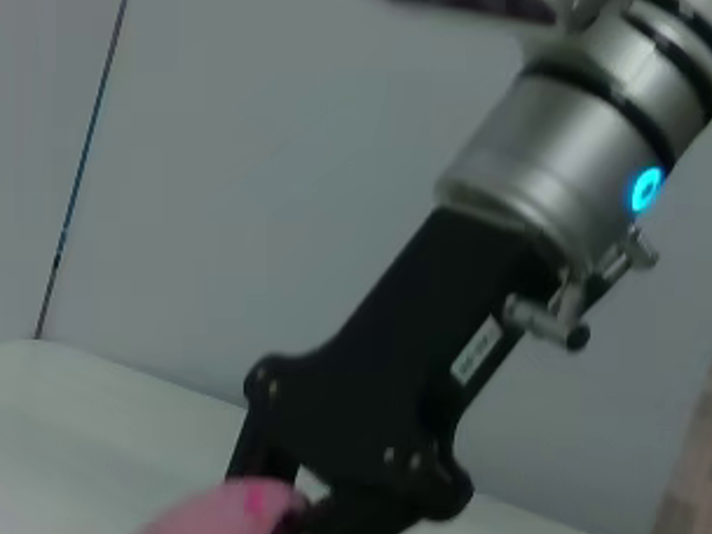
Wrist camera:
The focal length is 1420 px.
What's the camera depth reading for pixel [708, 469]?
Looking through the camera, pixel [708, 469] is about 3.885 m away.
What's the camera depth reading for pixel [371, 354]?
Looking through the camera, pixel [371, 354] is about 0.412 m away.
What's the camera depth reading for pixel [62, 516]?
Looking through the camera, pixel [62, 516] is about 0.583 m away.
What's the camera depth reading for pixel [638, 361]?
Looking through the camera, pixel [638, 361] is about 0.833 m away.
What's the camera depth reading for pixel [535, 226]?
Looking through the camera, pixel [535, 226] is about 0.412 m away.
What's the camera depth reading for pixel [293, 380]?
Looking through the camera, pixel [293, 380] is about 0.420 m away.
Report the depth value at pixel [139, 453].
Pixel [139, 453] is at a depth of 0.705 m.
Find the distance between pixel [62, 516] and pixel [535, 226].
The distance separating pixel [62, 516] and pixel [535, 226] is roughly 0.268 m.
